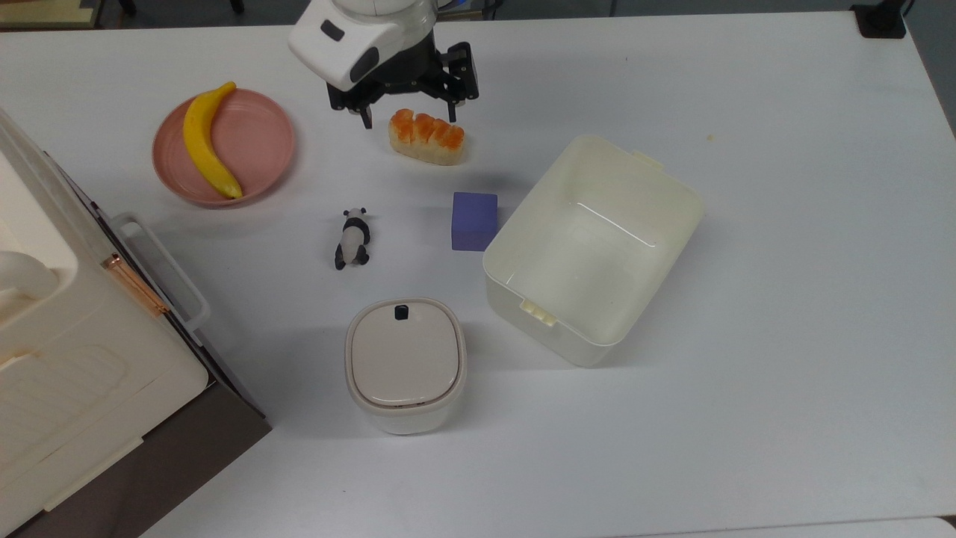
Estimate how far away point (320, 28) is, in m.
0.54
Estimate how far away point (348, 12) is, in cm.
52.4
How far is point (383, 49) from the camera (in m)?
0.55
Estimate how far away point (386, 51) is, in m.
0.55
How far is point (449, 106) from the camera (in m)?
0.70
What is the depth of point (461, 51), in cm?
64.2
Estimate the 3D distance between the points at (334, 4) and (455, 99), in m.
0.18
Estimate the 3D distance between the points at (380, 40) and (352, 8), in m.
0.03
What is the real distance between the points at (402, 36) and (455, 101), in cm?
15.1
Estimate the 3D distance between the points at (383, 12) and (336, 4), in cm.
4.0
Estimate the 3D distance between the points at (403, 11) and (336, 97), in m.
0.17
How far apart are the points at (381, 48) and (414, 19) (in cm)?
3.6
